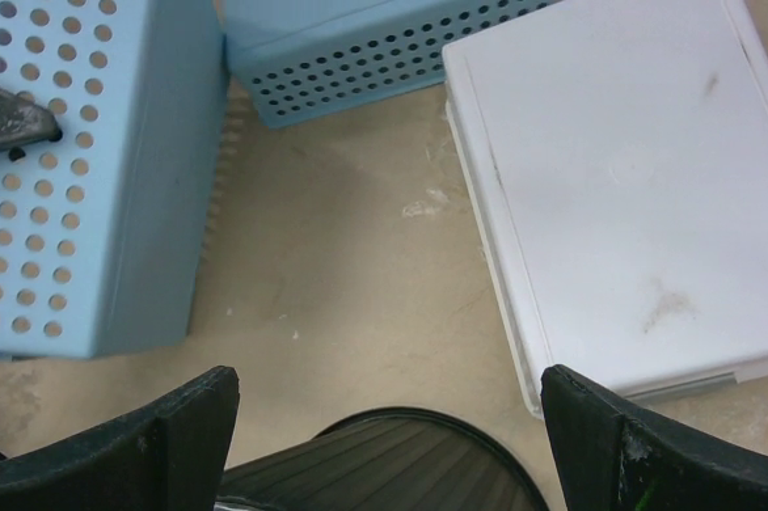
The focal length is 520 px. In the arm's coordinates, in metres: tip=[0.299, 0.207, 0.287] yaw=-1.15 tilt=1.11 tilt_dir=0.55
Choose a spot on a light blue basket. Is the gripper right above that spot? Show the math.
Light blue basket: pixel (85, 229)
Spot straight below the gripper: (477, 407)
Error right in the image ≈ -0.189 m
Error up in the image ≈ 0.090 m
Image right, in the arm's axes = (cos(yaw), sin(yaw)) = (cos(-1.15), sin(-1.15)) = (0.408, -0.913)
Image up, in the arm's axes = (-sin(yaw), cos(yaw)) = (0.913, 0.408)
Move = error right × image right + error up × image up = -0.189 × (0.408, -0.913) + 0.090 × (0.913, 0.408) = (0.005, 0.209) m
Goal = tip + move = (0.299, 0.207) + (0.005, 0.209) = (0.304, 0.416) m
Distance to move = √(0.005² + 0.209²) = 0.209 m
Lined up (within 0.02 m)? 0.209 ≥ 0.02, so no
